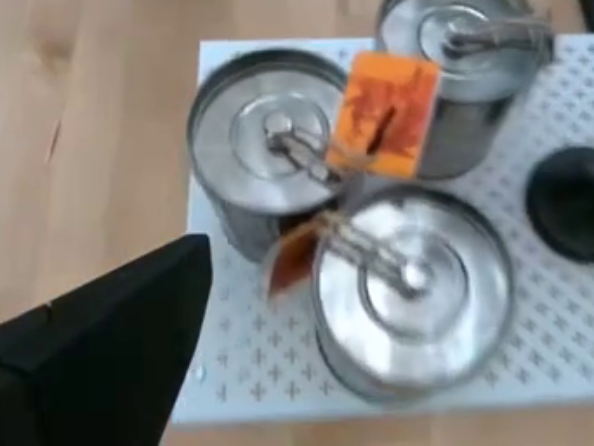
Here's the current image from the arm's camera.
[request] how much do we shift the wrist sideways to center the fingers on the orange label at pixel <384, 118>
[reply] 0.3 cm to the left
[request] gap between jaw tips and the silver tin at pixel <410, 334>?
[reply] 10.2 cm
[request] How far is it, along the gripper's heading, from the fingertips to the orange label at pixel <384, 118>?
[reply] 11.5 cm
